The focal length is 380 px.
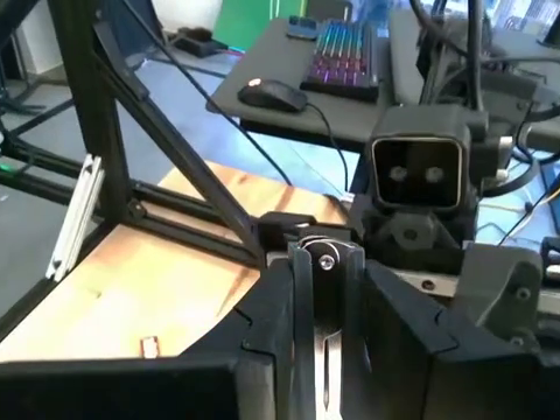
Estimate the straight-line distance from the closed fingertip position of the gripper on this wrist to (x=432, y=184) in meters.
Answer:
0.116

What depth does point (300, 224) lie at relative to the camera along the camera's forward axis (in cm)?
23.2

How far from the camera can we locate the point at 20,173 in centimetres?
57.2

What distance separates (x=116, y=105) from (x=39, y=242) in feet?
4.285

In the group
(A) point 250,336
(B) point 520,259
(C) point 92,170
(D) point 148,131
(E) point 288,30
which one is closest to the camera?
(A) point 250,336

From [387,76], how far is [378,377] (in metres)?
0.814

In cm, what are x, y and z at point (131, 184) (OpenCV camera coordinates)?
(-19.6, -3.3, 50.9)

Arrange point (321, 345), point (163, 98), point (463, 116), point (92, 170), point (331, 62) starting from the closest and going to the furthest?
point (321, 345) → point (463, 116) → point (92, 170) → point (331, 62) → point (163, 98)

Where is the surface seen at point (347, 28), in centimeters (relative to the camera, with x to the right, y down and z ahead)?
(18.3, -49.3, 101.9)

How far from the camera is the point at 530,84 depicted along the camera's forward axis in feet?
0.715

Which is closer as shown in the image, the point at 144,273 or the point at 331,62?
the point at 144,273

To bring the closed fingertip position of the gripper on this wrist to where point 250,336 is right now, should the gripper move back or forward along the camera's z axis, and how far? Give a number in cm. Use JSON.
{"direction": "back", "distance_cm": 4.4}

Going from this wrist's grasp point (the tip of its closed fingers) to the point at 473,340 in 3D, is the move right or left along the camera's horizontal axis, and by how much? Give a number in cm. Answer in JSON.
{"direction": "right", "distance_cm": 1.7}

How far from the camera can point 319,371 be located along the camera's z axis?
0.316 ft

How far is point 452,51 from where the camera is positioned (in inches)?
9.46

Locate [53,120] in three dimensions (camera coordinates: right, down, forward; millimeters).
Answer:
(-1286, -507, 2192)

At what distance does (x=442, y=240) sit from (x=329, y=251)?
0.391 ft

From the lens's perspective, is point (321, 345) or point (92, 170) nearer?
point (321, 345)

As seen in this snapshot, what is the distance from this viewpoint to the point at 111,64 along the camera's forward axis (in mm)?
375

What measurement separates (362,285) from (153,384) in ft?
0.225

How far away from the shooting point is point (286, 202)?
1.947ft

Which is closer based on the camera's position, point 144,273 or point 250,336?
point 250,336

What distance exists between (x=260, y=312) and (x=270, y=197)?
1.724 feet

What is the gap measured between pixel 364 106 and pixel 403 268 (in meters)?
0.582

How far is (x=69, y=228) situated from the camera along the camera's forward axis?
1.500 feet

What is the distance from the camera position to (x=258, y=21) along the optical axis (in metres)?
3.184

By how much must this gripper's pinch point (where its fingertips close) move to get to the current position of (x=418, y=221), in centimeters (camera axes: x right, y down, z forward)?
(5.7, -1.3, 8.7)
